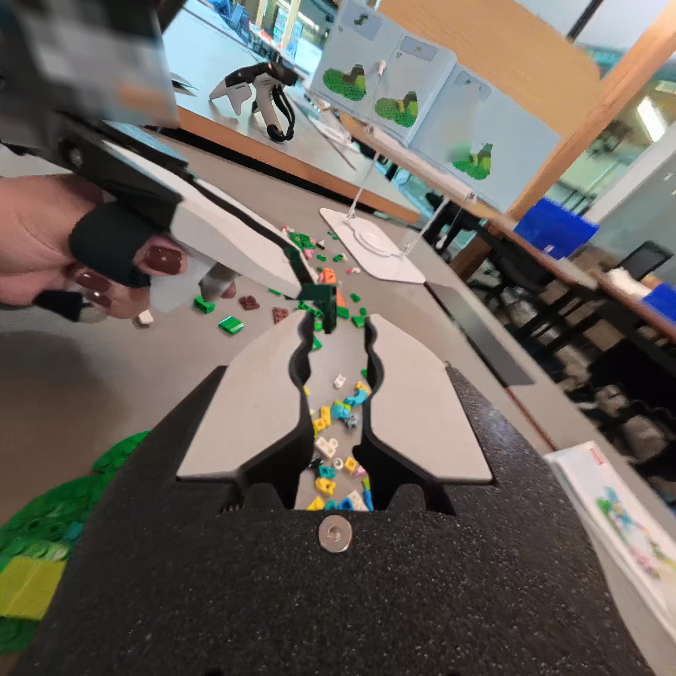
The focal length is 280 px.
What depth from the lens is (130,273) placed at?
121mm

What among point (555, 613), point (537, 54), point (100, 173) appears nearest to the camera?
point (555, 613)

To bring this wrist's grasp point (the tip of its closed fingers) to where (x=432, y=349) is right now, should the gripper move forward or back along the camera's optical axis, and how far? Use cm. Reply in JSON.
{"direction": "forward", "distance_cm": 26.3}

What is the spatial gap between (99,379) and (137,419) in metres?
0.039

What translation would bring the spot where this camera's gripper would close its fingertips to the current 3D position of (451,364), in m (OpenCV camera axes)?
(0.160, 0.048, 0.257)

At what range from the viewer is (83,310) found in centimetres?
16.8

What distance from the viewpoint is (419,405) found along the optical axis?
0.080 meters

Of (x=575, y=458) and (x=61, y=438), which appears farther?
(x=575, y=458)

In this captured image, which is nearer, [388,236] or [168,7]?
[168,7]

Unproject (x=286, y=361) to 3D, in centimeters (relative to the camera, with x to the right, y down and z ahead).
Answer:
(-1.7, 0.8, 9.4)

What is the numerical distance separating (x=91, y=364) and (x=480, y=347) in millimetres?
500

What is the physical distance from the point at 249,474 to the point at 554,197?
4.658 meters

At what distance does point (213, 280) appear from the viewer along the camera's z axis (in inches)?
6.49

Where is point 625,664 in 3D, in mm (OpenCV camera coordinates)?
(40, 46, 40)

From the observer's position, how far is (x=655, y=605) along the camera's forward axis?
26.1 cm

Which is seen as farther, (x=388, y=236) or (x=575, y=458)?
(x=388, y=236)

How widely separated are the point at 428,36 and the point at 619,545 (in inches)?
26.67

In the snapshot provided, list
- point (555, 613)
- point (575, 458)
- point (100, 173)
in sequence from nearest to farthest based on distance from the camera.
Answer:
point (555, 613) → point (100, 173) → point (575, 458)

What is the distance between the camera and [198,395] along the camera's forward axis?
0.082m

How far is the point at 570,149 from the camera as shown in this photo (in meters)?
2.192

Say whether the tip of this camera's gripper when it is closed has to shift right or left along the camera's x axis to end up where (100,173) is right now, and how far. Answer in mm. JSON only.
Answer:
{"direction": "left", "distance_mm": 85}

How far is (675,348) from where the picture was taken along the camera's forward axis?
1.182 meters

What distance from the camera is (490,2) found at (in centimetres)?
39.1

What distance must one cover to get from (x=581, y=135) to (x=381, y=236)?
2622mm

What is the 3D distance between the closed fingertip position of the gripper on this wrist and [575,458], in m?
0.400

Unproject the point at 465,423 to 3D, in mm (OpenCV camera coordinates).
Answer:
(34, 22, 75)

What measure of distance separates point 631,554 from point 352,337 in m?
0.363
